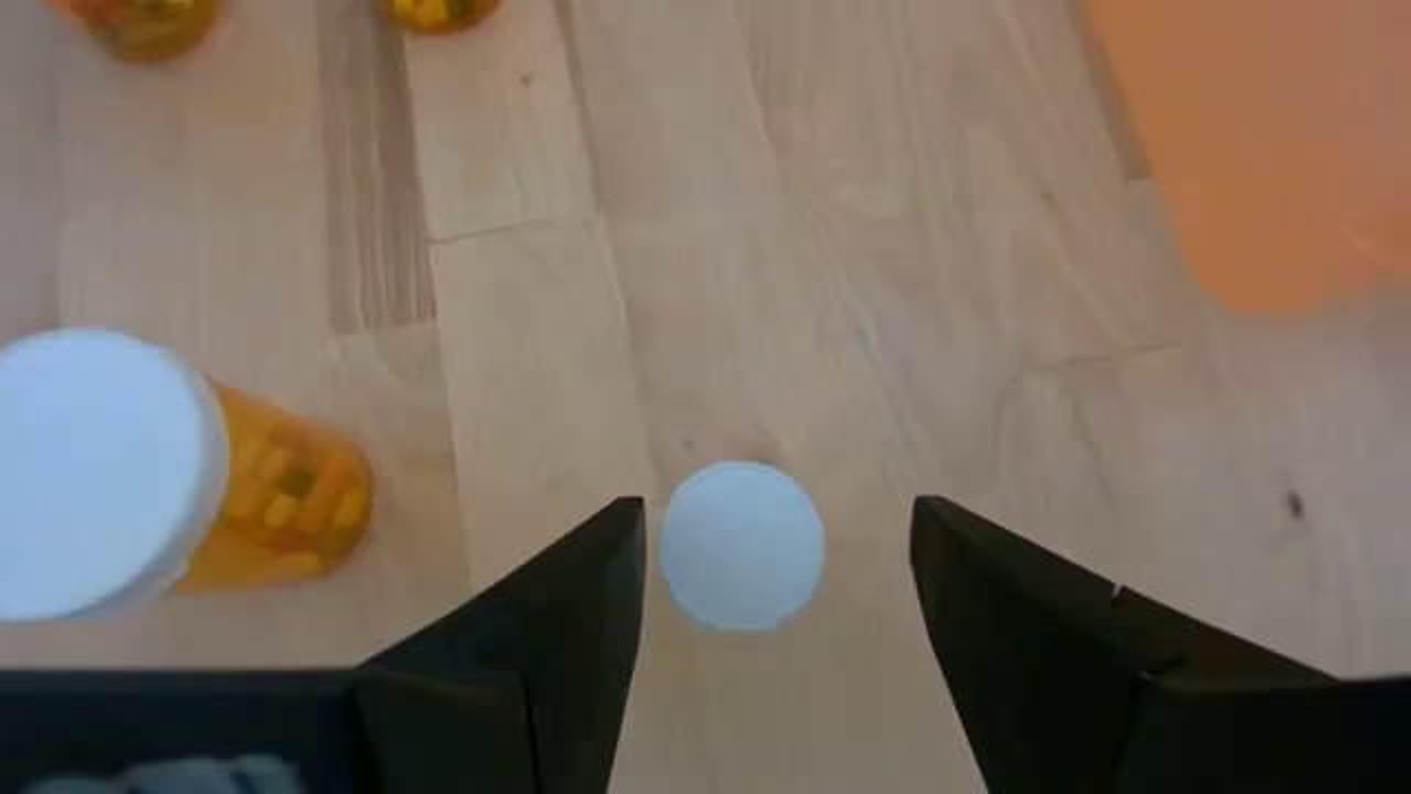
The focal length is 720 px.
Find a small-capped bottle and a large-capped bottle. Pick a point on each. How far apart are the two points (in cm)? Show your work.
Small-capped bottle: at (741, 548), depth ≈ 11.1 cm
Large-capped bottle: at (133, 477), depth ≈ 10.8 cm
Difference across the image ≈ 9.4 cm
Depth difference = 11.1 − 10.8 = 0.3 cm
Distance = √(difference across the image² + depth difference²) = √(9.4² + 0.3²) = 9.4 cm
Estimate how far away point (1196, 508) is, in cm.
17.4
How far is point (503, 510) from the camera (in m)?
0.17
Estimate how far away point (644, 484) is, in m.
0.17
